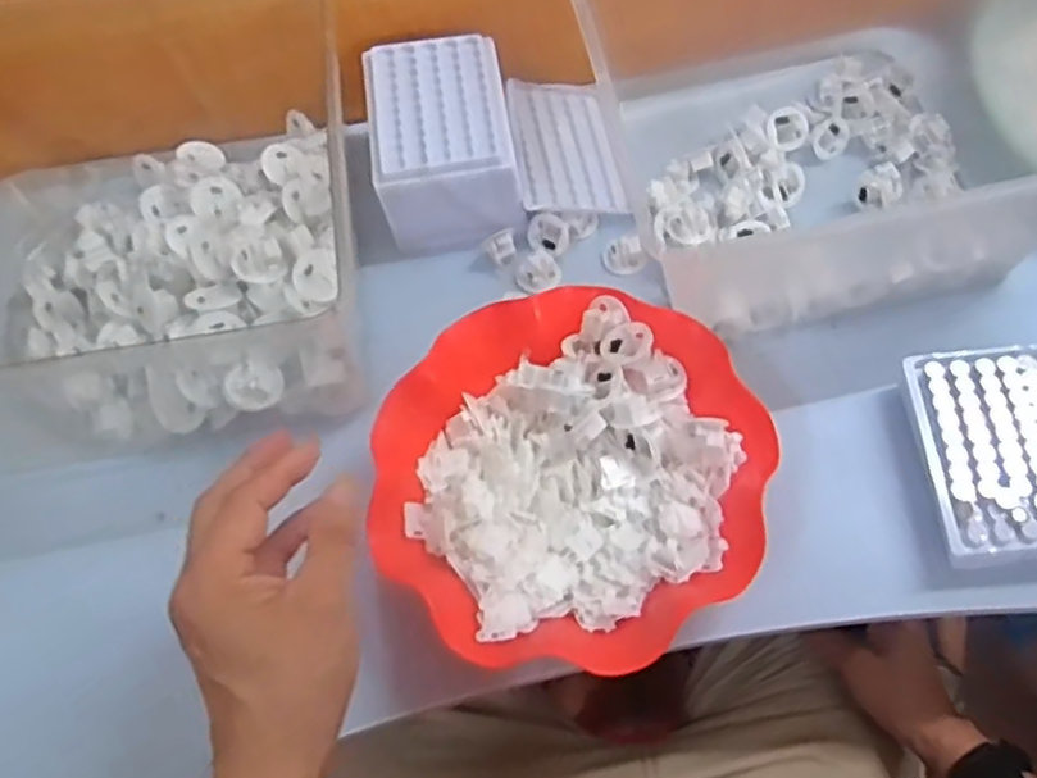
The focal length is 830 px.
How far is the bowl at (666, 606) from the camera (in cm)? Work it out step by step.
Edges: (372, 454), (781, 454)
True size ≈ 24.1 cm
Apparent size = 781 − 372 = 409 px
Distance from the camera = focal length × true size / apparent size = 830 × 24.1 / 409 = 48.9 cm
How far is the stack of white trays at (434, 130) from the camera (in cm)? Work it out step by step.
Edges: (423, 39), (456, 249)
True size ≈ 15.6 cm
Apparent size = √((456 − 423)² + (249 − 39)²) = 213 px
Distance from the camera = focal length × true size / apparent size = 830 × 15.6 / 213 = 60.8 cm
